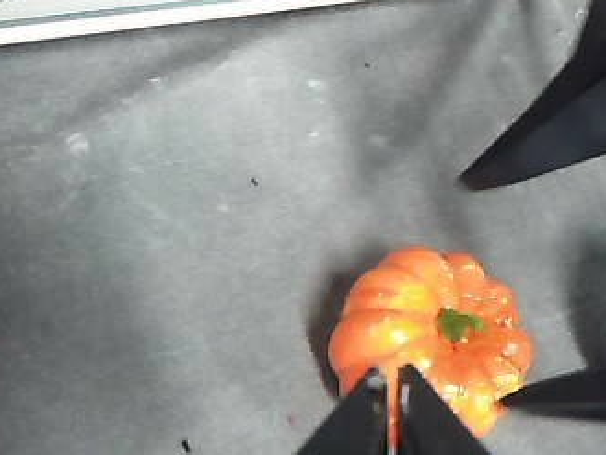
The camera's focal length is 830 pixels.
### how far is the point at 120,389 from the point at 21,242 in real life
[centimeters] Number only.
7.1

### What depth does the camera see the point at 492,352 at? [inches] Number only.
13.1

